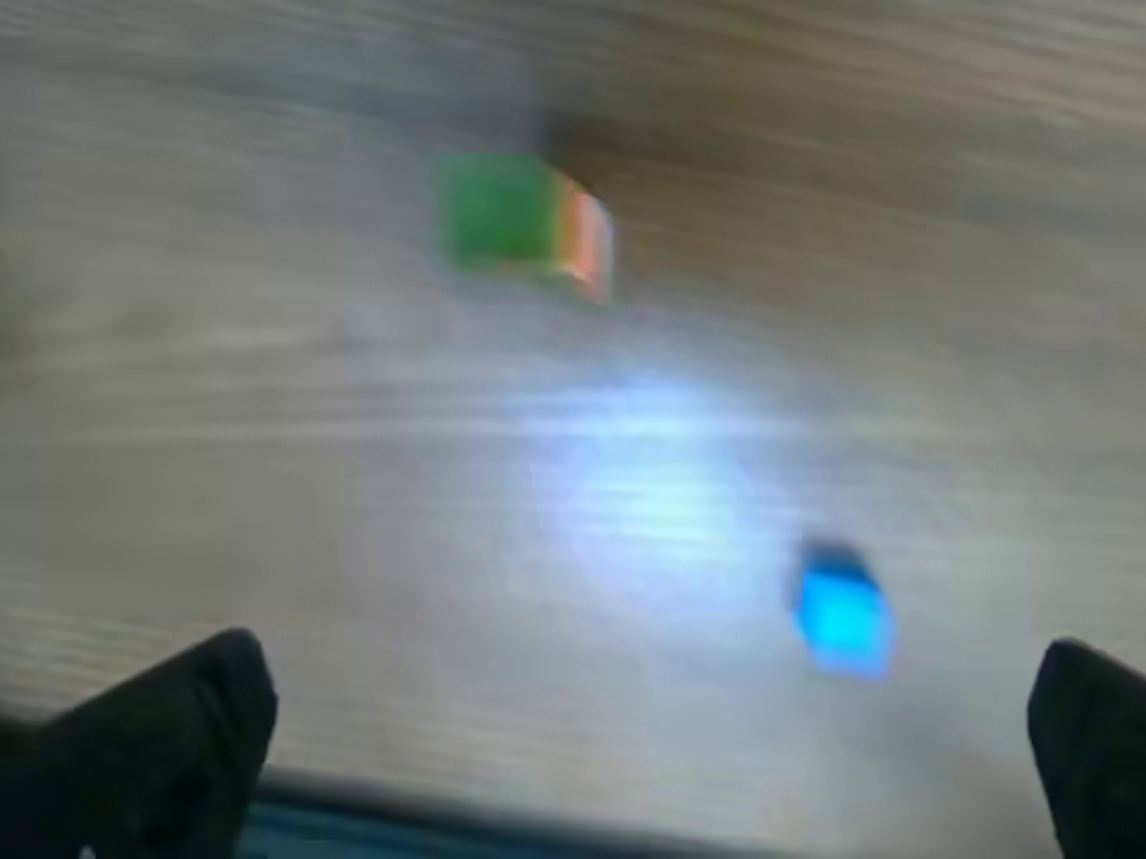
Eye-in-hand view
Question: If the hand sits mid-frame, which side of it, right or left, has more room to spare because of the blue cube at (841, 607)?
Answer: left

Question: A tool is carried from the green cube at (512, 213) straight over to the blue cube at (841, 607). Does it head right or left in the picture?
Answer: right

